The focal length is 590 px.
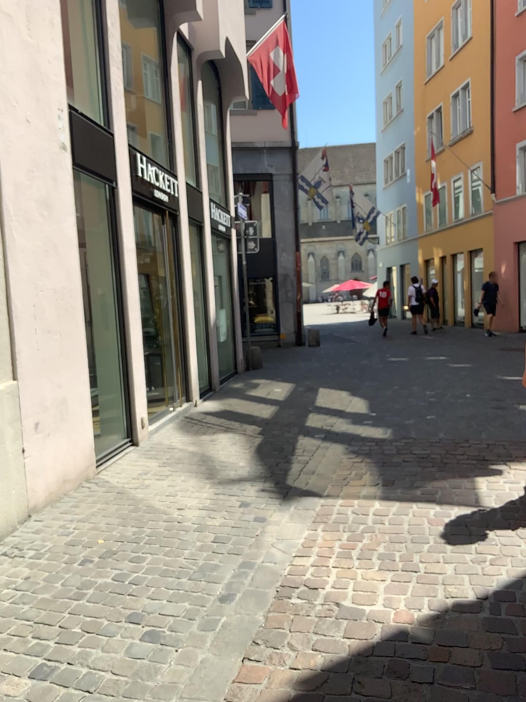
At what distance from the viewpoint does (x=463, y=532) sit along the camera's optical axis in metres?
3.13

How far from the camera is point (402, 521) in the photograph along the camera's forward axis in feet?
11.0

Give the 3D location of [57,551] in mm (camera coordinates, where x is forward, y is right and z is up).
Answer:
(3194, -1109, -1082)

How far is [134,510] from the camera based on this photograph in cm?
379

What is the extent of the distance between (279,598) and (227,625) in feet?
0.94

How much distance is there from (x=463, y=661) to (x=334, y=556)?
96 centimetres

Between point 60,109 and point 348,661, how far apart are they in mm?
3912

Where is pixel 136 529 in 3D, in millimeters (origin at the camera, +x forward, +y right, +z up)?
(3472, -740, -1048)

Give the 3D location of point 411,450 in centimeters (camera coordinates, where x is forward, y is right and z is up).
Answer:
(467, 117, -78)

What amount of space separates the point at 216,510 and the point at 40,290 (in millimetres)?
1815

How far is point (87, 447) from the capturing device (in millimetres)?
4482

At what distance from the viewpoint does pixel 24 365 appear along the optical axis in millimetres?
3636

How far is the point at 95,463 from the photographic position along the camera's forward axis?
15.8 ft

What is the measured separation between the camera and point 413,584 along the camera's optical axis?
105 inches

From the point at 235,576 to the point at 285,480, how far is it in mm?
1401

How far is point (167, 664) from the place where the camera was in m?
2.22

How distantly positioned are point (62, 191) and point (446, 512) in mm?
3301

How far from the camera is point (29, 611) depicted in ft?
8.48
